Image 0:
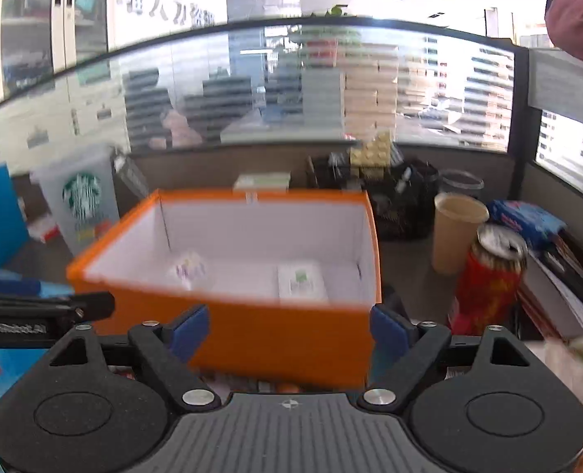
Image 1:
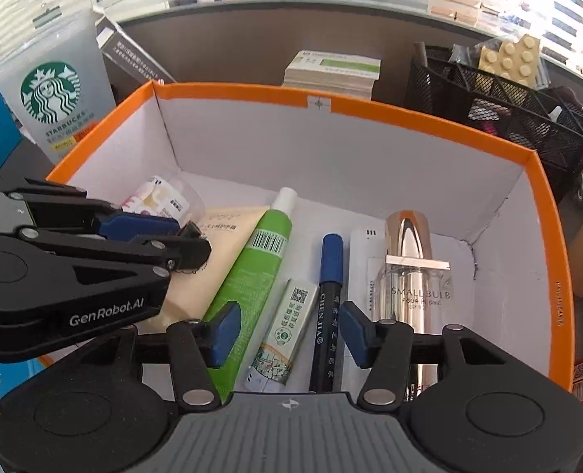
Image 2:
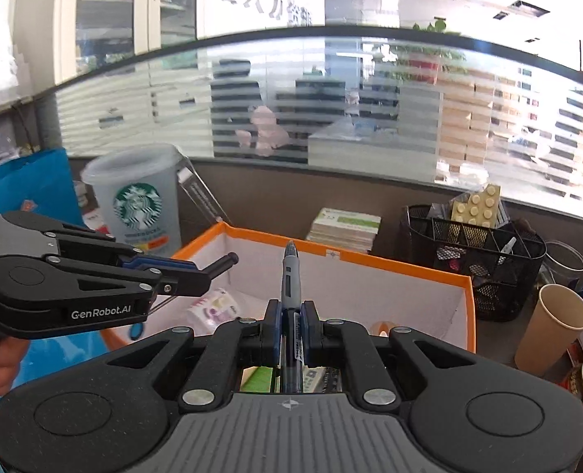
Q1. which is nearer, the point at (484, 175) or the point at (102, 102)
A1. The point at (484, 175).

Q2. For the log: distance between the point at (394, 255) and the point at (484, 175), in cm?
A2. 18.0 cm.

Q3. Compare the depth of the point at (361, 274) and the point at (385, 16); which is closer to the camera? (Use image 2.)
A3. The point at (361, 274).

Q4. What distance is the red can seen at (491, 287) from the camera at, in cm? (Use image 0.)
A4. 23.5 cm.

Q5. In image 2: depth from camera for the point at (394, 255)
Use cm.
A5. 42.5 cm.

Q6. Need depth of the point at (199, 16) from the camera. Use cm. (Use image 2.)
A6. 114.6 cm.

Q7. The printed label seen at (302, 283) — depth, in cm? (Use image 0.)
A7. 35.3 cm.

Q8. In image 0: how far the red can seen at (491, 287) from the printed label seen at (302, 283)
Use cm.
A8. 20.7 cm.

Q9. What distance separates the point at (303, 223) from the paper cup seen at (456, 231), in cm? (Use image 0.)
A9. 19.6 cm.

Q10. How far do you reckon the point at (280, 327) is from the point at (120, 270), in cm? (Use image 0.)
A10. 22.8 cm.

